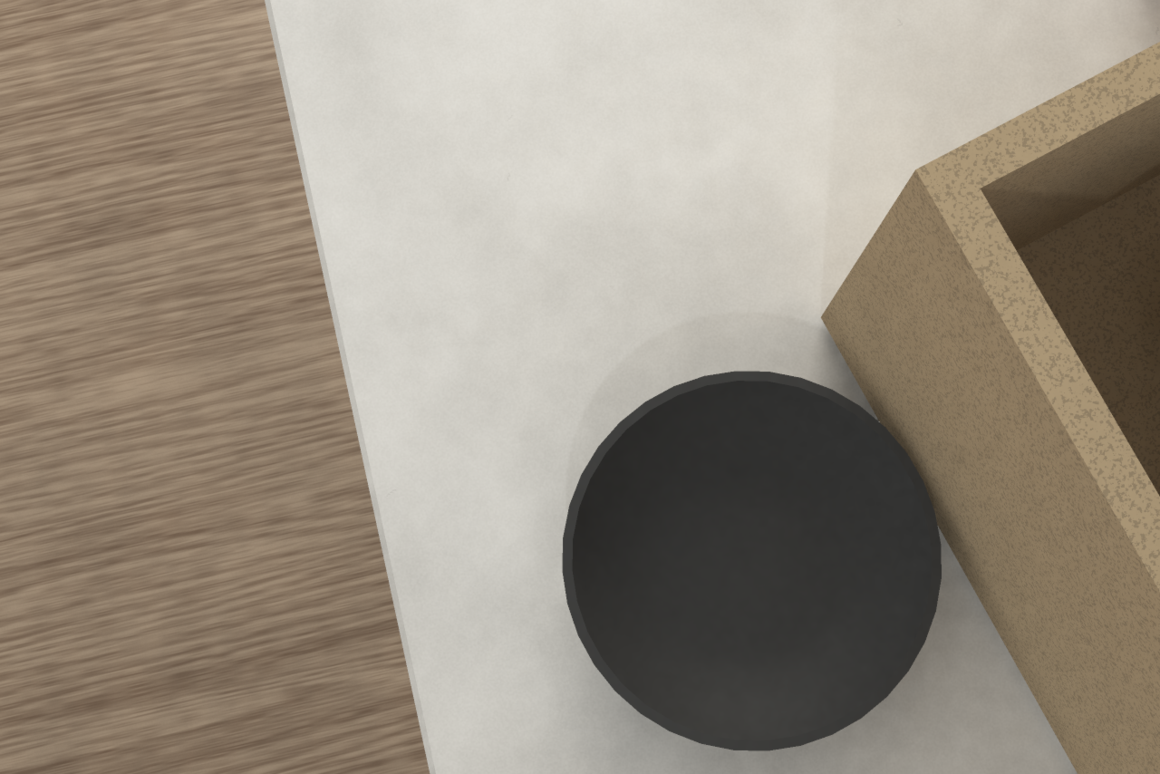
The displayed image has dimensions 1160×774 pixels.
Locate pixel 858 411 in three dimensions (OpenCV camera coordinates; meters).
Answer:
(0.083, 0.007, 0.554)

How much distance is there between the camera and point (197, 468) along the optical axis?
1.240 m

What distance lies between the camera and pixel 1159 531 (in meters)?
0.403

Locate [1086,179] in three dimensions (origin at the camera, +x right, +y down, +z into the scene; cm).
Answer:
(13.7, -5.6, 50.2)

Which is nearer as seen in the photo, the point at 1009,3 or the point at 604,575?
the point at 604,575

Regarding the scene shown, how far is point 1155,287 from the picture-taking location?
1.910 feet

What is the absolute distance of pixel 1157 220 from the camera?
1.921ft

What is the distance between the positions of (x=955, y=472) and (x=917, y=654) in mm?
60

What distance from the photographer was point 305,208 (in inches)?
49.92

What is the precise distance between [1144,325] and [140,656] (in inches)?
32.14

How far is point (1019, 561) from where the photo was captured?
502 millimetres

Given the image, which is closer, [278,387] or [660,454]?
[660,454]

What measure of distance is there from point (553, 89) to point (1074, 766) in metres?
0.266

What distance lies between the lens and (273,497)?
4.058 ft

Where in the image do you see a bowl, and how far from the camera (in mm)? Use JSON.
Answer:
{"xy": [751, 560], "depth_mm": 570}

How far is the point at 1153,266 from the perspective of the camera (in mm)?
583

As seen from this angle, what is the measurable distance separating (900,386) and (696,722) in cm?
11.5
